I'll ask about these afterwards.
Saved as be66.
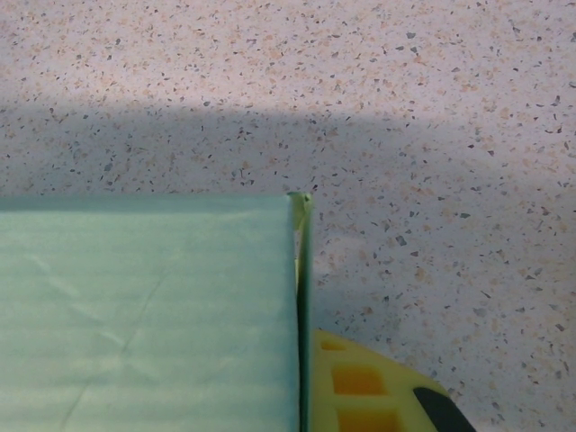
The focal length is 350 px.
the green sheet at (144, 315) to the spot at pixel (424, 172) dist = 5.3 in
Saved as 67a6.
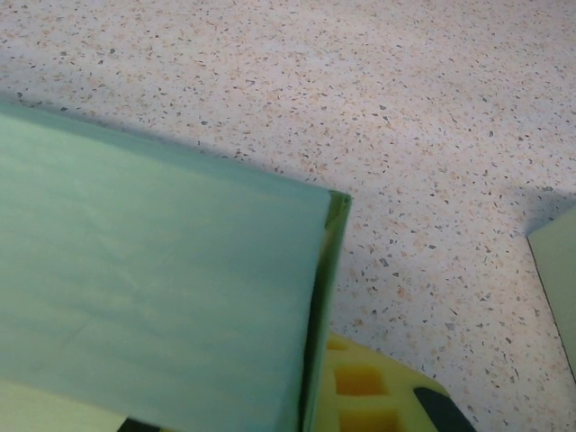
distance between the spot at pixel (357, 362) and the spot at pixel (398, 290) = 3.8 in
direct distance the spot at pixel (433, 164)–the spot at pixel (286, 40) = 5.1 in
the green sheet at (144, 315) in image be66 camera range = 2.1 in
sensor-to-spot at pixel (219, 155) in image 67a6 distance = 7.3 in
